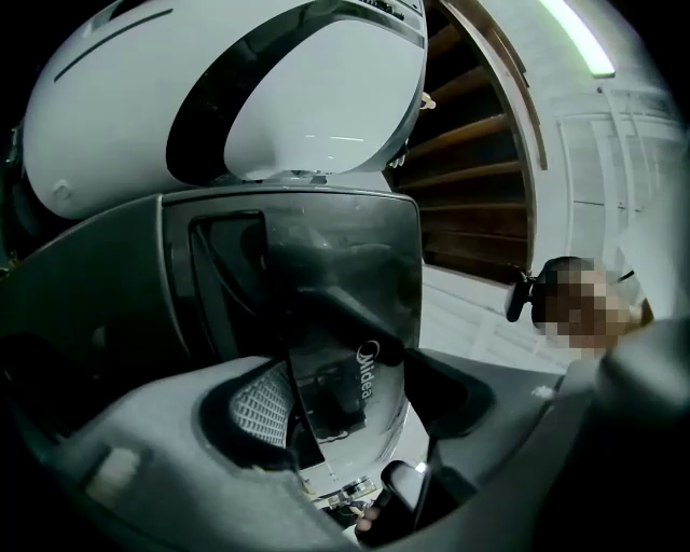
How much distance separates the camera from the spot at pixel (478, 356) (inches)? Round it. 54in
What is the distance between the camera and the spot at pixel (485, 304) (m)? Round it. 1.25m
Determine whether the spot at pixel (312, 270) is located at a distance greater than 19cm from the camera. no
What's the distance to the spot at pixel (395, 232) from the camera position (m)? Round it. 0.10m
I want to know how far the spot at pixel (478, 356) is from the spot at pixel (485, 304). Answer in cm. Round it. 64cm
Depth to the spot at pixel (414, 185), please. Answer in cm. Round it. 142cm
